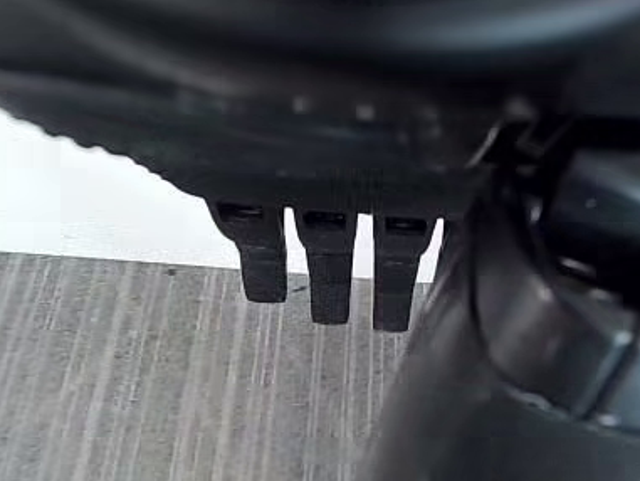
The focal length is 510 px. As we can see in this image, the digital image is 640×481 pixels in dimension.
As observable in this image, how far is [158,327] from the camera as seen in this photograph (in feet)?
2.474

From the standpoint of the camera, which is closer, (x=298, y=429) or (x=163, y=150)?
(x=163, y=150)

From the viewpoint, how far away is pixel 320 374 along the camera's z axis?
2.321ft

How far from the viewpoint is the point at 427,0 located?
0.152 feet

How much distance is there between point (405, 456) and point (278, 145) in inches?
1.59

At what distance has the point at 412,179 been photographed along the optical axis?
0.219 ft

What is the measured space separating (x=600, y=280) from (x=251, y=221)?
0.075 m

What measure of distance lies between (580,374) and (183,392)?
2.321 ft

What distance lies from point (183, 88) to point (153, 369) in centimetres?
71.8

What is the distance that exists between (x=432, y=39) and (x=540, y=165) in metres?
0.018

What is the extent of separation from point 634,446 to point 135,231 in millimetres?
813

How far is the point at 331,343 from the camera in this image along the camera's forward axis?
73.5 cm

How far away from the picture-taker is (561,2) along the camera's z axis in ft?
0.144

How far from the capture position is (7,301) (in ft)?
2.578

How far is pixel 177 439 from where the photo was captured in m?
0.660

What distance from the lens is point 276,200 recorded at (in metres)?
0.091

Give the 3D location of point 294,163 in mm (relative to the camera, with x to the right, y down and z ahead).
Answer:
(-3, -9, 66)

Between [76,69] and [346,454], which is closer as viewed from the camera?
[76,69]

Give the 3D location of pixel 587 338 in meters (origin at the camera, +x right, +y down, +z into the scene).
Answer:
(0.026, 0.010, 0.046)

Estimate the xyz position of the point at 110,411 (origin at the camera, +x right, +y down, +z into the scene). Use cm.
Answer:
(-26.9, 22.3, 68.6)
